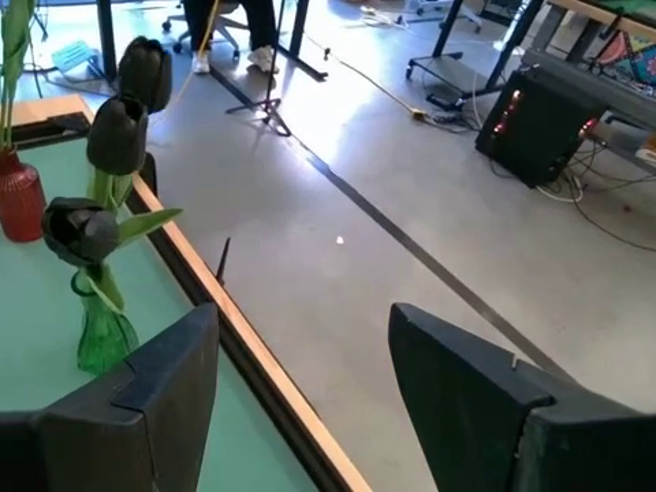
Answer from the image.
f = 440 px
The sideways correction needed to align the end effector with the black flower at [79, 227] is 3.9 inches left.
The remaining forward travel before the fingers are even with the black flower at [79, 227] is 3.7 inches.
